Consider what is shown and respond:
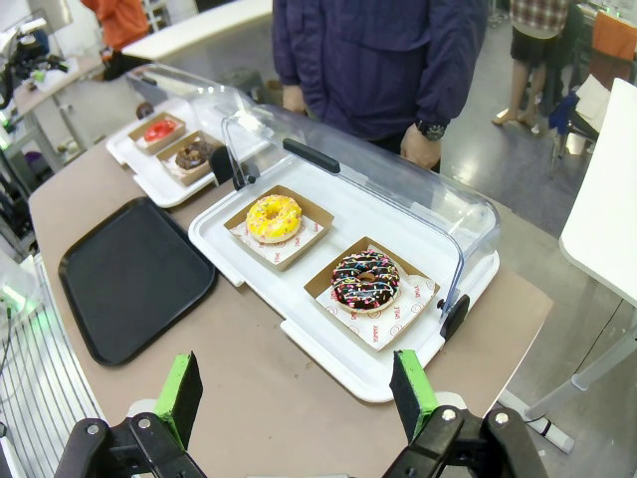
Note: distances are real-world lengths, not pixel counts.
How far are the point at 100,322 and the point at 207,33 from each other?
1.33 metres

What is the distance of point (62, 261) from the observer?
24.69 inches

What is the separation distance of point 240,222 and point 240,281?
13.2 centimetres

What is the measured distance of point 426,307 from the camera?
0.47 m

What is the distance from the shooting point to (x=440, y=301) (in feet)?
1.52

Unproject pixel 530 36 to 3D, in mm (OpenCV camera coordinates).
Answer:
(1265, -1259, 1621)

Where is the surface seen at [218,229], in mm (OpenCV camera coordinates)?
(-176, -30, 616)

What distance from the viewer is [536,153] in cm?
205.0

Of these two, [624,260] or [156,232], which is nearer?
[624,260]

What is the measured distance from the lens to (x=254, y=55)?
5.674 feet

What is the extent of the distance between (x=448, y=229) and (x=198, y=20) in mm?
1863

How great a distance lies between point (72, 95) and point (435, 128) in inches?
120.13

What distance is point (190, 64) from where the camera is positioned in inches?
59.56

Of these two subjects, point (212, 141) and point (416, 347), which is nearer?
point (416, 347)

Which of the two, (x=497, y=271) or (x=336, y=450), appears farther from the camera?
(x=497, y=271)

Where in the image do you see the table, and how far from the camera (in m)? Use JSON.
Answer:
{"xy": [249, 344], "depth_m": 0.485}

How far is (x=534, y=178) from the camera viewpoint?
6.228ft

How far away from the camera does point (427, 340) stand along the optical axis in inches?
16.68
